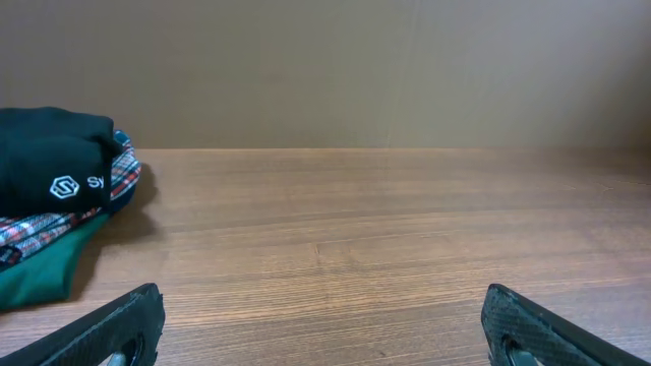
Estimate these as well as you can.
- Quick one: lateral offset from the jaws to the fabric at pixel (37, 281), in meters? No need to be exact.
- 0.25 meters left, roughly.
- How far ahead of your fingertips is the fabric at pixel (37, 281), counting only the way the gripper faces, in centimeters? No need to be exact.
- That'd be 14 centimeters.
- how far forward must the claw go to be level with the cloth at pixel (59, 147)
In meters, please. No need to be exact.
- That'd be 0.25 meters.
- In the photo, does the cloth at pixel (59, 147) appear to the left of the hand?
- Yes.
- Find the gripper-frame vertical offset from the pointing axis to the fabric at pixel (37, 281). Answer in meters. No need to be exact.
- Go 0.12 meters down.
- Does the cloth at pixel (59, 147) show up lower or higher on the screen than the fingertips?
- In the photo, the cloth at pixel (59, 147) appears higher than the fingertips.
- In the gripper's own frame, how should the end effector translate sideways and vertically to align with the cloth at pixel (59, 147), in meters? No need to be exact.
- You'd move 0.28 meters left and 0.04 meters down.
